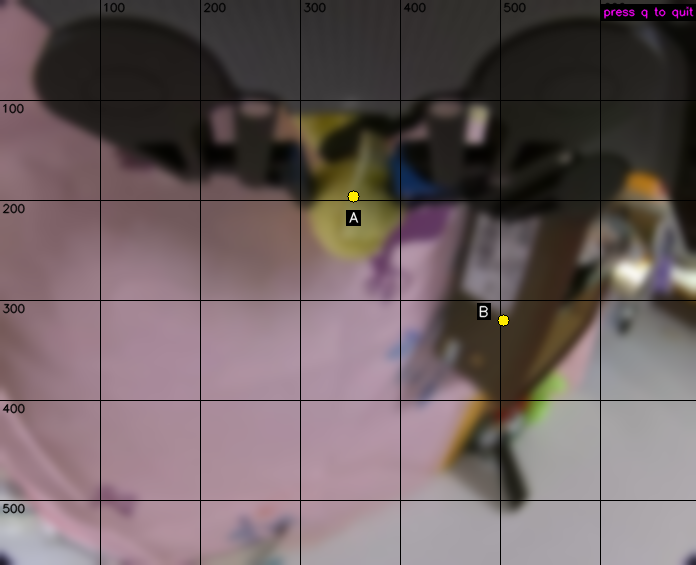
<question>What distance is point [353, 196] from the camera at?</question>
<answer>From the viewpoint of this photo, point [353, 196] is 126 mm away.</answer>
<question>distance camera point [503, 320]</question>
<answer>The distance between the camera and point [503, 320] comes out to 262 mm.</answer>
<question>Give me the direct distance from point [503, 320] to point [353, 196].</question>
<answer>The actual distance between point [503, 320] and point [353, 196] is close to 204 mm.</answer>
